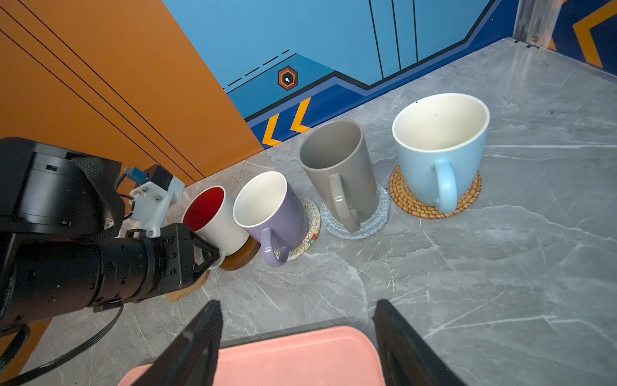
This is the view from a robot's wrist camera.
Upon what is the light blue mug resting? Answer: A woven tan coaster
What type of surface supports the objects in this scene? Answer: The objects are on a grey surface with a marbled pattern.
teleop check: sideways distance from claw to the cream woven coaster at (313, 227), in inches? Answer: right by 0.9
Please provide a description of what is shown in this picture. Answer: Several mugs of different colours stand in a row on coasters, with a black robotic arm reaching in from the left and part of a pink object visible at the bottom.
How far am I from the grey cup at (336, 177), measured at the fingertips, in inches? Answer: 6.2
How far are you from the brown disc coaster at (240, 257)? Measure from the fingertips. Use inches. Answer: 11.4
